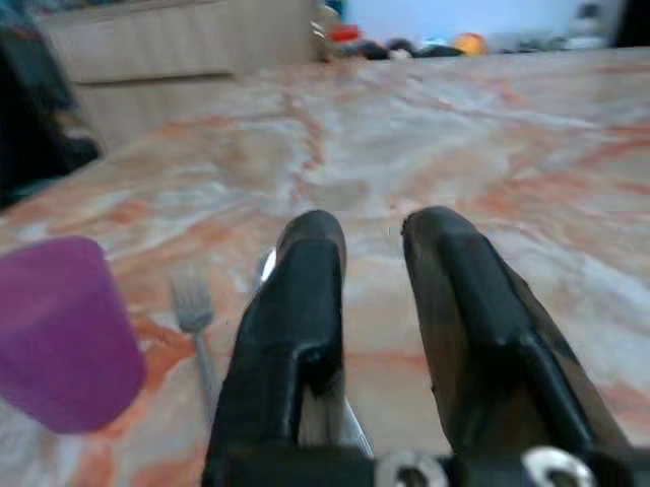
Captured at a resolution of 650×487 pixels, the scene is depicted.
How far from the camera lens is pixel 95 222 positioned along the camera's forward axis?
1.309ft

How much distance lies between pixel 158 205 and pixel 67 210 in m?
0.11

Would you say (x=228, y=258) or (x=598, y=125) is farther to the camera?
(x=598, y=125)

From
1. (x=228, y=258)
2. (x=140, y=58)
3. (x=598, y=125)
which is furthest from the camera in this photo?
(x=140, y=58)

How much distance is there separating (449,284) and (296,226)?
0.04 metres

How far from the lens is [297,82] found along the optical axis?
77.6 centimetres

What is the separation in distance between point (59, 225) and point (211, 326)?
255mm

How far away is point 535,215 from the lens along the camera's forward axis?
314mm

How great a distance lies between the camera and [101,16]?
962 millimetres

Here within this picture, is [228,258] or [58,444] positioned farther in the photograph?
[228,258]

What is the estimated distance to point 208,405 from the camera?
20.5 centimetres

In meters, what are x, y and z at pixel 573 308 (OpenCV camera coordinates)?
(0.141, 0.040, 0.231)

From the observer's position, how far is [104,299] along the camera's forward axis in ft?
0.61

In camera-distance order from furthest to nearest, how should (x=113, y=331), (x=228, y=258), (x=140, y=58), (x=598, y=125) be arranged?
(x=140, y=58) → (x=598, y=125) → (x=228, y=258) → (x=113, y=331)

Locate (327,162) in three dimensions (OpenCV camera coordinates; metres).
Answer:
(0.003, -0.083, 0.448)

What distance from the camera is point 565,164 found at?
0.38 meters

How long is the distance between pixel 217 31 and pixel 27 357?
0.90m

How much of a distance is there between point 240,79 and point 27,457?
0.90m

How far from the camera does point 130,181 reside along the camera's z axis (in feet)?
1.57

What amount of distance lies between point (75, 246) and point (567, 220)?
1.046 ft

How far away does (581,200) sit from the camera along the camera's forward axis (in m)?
0.33

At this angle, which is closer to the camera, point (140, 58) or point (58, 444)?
point (58, 444)

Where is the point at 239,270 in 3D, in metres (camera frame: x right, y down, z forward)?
(-0.063, 0.023, 0.301)
